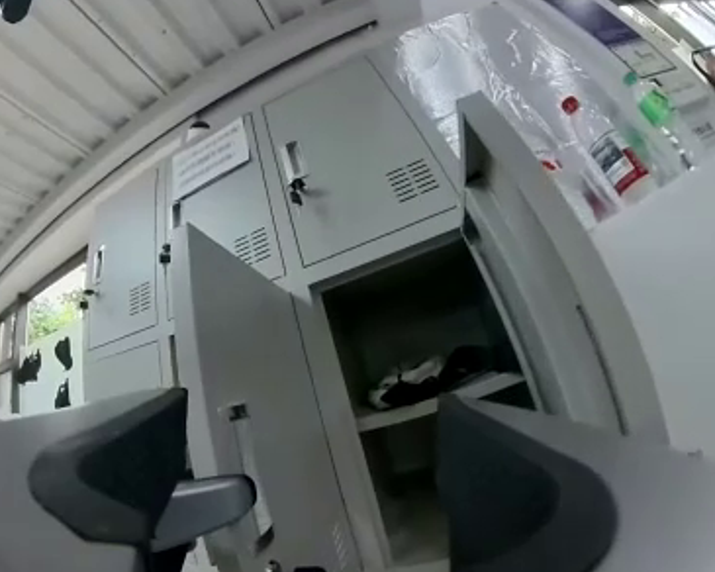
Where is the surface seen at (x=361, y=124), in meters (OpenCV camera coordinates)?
(0.014, -0.296, 0.495)

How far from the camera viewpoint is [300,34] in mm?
1123

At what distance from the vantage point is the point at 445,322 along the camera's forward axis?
78.5 cm

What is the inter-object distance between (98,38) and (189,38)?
479mm

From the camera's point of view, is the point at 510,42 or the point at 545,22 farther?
the point at 545,22

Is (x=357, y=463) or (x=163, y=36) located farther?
(x=163, y=36)

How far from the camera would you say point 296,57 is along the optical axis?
1236mm

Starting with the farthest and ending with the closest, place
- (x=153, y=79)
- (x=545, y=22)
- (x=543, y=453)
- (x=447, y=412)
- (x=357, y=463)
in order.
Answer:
(x=153, y=79), (x=545, y=22), (x=357, y=463), (x=447, y=412), (x=543, y=453)

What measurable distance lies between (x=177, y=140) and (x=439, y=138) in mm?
1501

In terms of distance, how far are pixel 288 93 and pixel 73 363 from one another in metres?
2.35

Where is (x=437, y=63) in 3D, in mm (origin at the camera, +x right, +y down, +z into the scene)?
(206, -510, 575)

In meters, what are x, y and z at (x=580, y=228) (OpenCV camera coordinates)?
(0.129, -0.029, 0.151)

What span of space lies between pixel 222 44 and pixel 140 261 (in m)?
1.39

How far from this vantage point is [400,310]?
817 mm

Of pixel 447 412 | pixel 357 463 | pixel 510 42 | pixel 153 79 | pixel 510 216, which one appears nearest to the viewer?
pixel 447 412

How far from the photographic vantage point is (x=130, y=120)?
1299 mm

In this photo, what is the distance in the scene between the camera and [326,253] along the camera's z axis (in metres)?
0.45

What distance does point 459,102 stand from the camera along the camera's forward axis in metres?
0.19

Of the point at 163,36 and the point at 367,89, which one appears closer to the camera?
the point at 367,89

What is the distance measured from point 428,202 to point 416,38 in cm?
54.1

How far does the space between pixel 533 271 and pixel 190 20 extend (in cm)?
176.1

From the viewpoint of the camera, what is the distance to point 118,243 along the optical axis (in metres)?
0.58

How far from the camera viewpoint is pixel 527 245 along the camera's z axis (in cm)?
23.3
